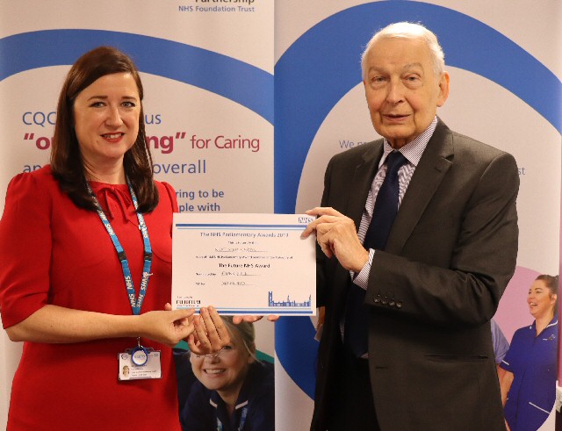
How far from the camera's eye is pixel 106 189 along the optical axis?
242 centimetres

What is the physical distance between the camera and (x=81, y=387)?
223 centimetres

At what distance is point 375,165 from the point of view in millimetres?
2701

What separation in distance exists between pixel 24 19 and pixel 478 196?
2430 millimetres

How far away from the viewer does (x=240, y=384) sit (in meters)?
3.57

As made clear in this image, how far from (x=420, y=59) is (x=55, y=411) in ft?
6.13

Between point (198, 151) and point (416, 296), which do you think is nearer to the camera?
point (416, 296)

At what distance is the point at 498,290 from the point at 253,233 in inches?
36.3

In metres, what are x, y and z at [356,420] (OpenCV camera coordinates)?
(0.30, 0.82, 2.56)

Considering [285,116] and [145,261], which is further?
[285,116]

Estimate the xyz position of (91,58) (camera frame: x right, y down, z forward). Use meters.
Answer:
(-0.70, -0.58, 2.36)

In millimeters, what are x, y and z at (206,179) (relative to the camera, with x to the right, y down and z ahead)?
(-400, -194, 3447)

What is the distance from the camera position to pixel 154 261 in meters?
2.38

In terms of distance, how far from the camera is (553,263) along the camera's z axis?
363cm

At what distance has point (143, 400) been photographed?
2.31 m

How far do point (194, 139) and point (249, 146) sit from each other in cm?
30

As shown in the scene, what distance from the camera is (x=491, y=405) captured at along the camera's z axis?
2.42 meters

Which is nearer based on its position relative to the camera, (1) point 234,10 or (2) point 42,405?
(2) point 42,405

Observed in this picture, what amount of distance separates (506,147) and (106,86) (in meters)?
2.25

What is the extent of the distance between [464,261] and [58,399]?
60.0 inches

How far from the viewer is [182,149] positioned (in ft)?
11.3
